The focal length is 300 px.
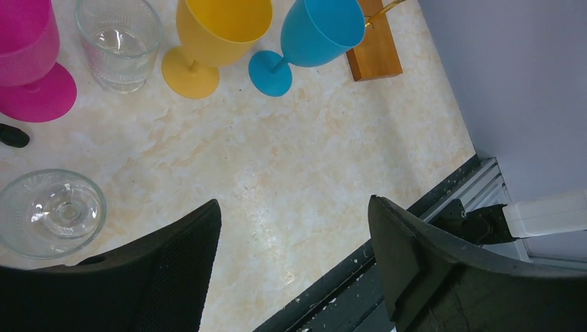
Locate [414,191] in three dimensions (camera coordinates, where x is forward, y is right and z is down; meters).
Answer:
(0.602, 0.234, 0.052)

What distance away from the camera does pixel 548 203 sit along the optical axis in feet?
1.444

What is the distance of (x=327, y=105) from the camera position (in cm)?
51.9

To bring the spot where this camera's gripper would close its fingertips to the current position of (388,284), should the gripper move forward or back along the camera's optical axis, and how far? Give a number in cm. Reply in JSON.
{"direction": "back", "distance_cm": 3.0}

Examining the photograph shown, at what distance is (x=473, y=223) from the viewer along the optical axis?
51.9 centimetres

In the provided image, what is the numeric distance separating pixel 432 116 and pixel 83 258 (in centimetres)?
67.4

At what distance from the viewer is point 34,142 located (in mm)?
309

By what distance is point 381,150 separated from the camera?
571mm

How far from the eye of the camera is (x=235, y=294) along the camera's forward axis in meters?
0.394

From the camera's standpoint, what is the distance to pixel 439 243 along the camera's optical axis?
8.8 centimetres

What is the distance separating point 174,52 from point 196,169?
6.21 inches

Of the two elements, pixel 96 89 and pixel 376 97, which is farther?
pixel 376 97

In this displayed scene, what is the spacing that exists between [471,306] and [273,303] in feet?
1.302

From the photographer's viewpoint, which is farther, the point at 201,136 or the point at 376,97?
the point at 376,97

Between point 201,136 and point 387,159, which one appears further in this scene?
point 387,159

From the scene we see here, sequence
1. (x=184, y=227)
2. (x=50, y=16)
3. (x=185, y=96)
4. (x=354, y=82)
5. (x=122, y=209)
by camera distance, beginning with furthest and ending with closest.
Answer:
(x=354, y=82)
(x=185, y=96)
(x=122, y=209)
(x=50, y=16)
(x=184, y=227)

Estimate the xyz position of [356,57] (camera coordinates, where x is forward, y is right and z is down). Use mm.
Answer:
(544, 105, -198)

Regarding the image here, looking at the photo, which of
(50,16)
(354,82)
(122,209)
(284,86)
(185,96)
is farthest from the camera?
(354,82)

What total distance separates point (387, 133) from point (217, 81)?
336mm

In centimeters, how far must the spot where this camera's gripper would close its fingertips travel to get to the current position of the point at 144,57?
22.3

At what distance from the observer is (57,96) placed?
12.68 inches

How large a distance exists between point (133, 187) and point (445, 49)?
2.393 ft

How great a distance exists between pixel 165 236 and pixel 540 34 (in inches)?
31.49

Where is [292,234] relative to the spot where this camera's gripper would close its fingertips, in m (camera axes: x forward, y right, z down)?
(0.300, -0.009, 0.083)

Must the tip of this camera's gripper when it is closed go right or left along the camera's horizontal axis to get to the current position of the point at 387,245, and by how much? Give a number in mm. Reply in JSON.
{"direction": "right", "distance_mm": 36}

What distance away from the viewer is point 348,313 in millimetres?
475

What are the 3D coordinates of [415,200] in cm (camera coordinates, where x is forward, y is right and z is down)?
(60.2, 23.7, 6.9)
